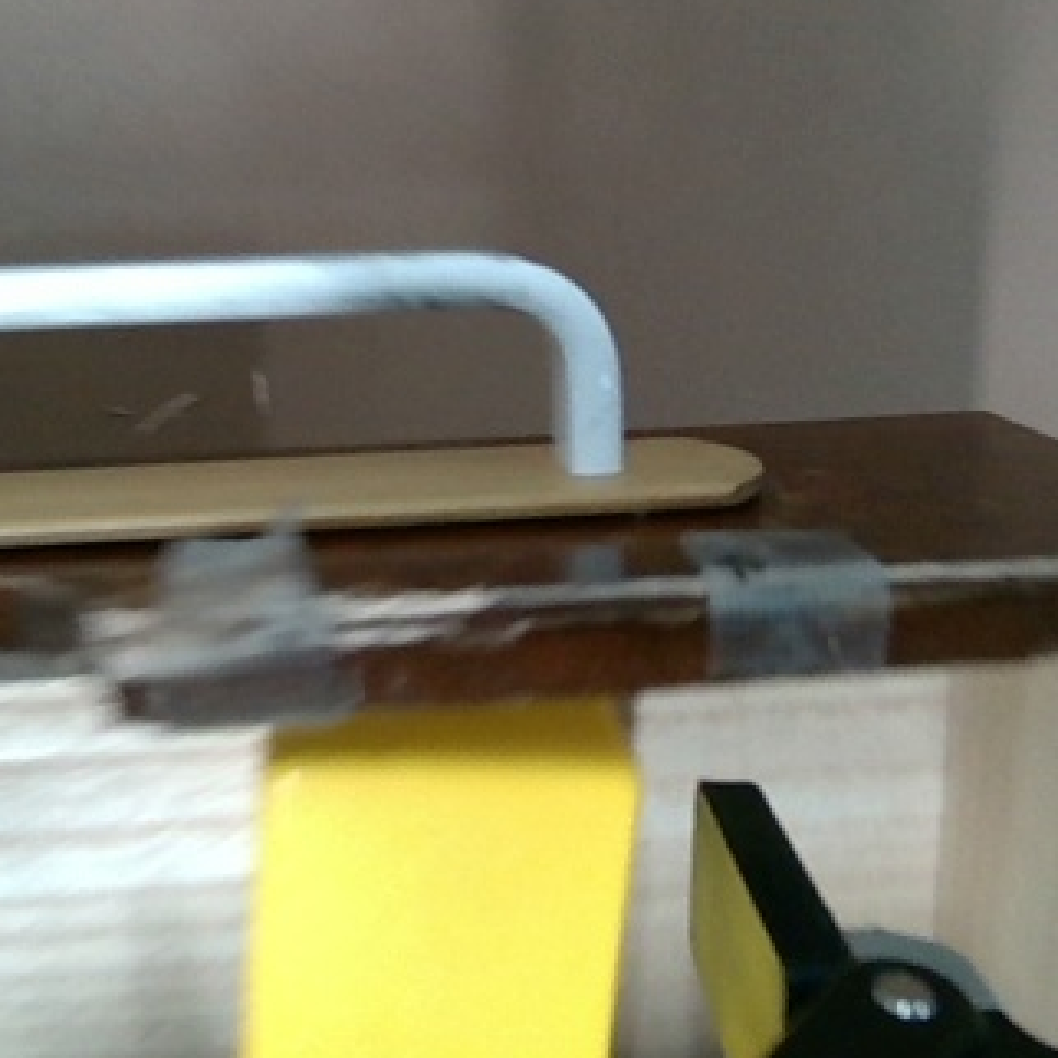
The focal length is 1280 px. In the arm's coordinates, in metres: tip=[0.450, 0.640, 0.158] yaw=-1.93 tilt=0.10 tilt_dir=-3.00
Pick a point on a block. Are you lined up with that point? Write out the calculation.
Block: pixel (441, 898)
Spot straight below the gripper: (332, 810)
Gap right in the picture ~ 0.014 m
Gap up in the picture ~ -0.014 m
Picture right, in the arm's axes = (cos(yaw), sin(yaw)) = (cos(-1.93), sin(-1.93)) = (-0.352, -0.936)
Picture up, in the arm's axes = (-sin(yaw), cos(yaw)) = (0.936, -0.352)
Move = gap right * picture right + gap up * picture up = 0.014 * (-0.352, -0.936) + (-0.014) * (0.936, -0.352) = (-0.018, -0.008) m
Target = tip + move = (0.450, 0.640) + (-0.018, -0.008) = (0.432, 0.632) m
Length of the move = sqrt((-0.018)**2 + (-0.008)**2) = 0.01970 m
Lined up (within 0.02 m)? 0.01970 < 0.02, so yes
